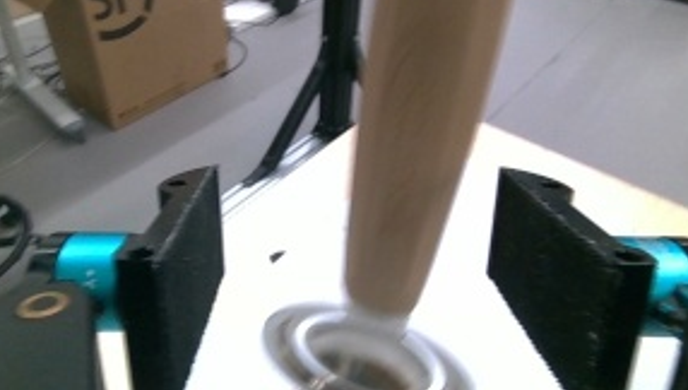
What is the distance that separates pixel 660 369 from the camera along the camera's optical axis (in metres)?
0.447

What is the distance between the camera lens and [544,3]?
2.571 m

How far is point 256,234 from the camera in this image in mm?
524

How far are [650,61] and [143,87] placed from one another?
1981 mm

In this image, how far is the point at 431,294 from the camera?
485 millimetres

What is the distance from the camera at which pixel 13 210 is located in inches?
46.93

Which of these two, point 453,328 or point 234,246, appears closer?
point 453,328

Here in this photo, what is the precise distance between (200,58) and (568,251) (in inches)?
72.92

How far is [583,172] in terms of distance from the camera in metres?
0.648

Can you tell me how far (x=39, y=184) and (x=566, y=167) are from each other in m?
1.369

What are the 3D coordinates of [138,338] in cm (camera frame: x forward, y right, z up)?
(7.6, -3.1, -2.1)

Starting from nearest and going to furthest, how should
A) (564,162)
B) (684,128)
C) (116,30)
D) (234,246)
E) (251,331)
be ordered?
(251,331), (234,246), (564,162), (116,30), (684,128)

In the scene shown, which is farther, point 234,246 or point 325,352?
point 234,246

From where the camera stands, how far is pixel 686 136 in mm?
1806

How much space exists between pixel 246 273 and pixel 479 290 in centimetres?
21.7

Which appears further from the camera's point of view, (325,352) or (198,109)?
(198,109)

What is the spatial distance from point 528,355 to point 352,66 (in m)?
1.109

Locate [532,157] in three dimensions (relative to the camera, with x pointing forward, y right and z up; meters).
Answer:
(0.655, 0.230, 0.046)

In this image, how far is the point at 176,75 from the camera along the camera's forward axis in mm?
1732

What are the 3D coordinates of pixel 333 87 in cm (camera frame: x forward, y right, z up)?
(146.8, -3.3, 30.2)

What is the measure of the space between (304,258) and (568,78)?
73.08 inches

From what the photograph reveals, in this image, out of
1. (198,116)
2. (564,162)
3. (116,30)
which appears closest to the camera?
(564,162)

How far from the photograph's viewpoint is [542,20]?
241.4 cm
